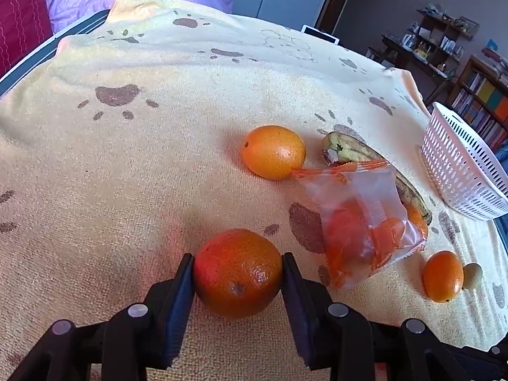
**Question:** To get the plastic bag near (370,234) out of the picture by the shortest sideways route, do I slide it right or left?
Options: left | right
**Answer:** right

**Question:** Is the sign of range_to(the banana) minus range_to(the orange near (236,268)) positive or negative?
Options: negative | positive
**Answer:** positive

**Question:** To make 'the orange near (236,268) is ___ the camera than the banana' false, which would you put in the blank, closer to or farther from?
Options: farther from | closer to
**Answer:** farther from

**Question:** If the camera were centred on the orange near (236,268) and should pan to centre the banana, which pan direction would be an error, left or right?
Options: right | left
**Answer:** left

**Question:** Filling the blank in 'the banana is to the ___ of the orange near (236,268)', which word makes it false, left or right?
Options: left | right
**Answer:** left

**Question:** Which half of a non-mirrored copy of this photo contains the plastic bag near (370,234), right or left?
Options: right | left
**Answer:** right

